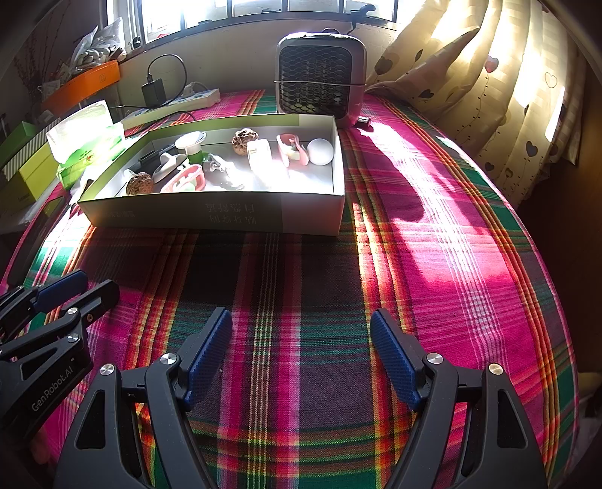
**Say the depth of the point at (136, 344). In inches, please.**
About 4.2 in.

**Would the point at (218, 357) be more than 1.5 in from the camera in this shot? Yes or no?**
yes

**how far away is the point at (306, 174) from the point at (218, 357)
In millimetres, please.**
Somewhere around 166 mm.

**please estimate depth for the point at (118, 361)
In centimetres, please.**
About 9.8 cm.

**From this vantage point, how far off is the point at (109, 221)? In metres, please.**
The depth is 0.157 m.

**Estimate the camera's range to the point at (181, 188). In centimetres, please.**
Approximately 16.8 cm.

